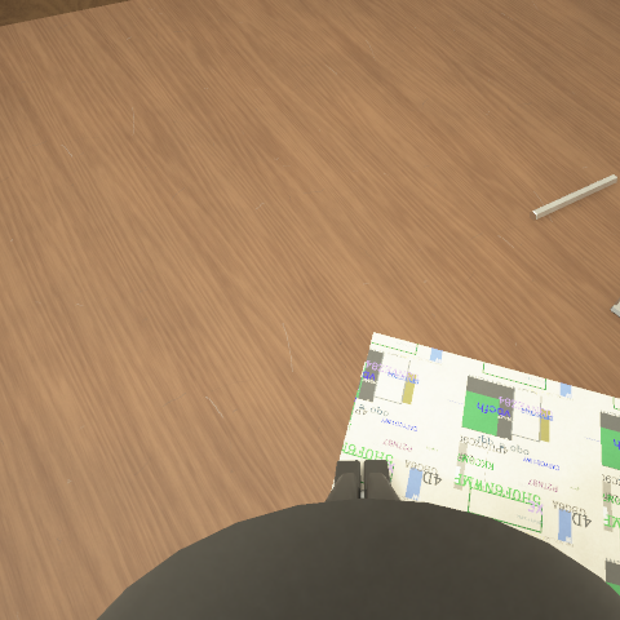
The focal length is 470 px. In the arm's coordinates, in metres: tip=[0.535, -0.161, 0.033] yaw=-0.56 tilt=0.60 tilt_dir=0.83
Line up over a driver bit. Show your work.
Driver bit: at (572, 198)
Going straight down, the gripper lands at: (361, 471)
Error right in the picture: about 0.136 m
Error up in the picture: about 0.169 m
Picture right, in the arm's axes = (cos(yaw), sin(yaw)) = (cos(-0.56), sin(-0.56)) = (0.847, -0.531)
Picture up, in the arm's axes = (-sin(yaw), cos(yaw)) = (0.531, 0.847)
Move = error right * picture right + error up * picture up = 0.136 * (0.847, -0.531) + 0.169 * (0.531, 0.847) = (0.205, 0.071) m
Goal = tip + move = (0.535, -0.161) + (0.205, 0.071) = (0.740, -0.090) m
Distance to move = sqrt(0.205^2 + 0.071^2) = 0.217 m
Lined up to begin with (within 0.02 m)? 0.217 >= 0.02, so no
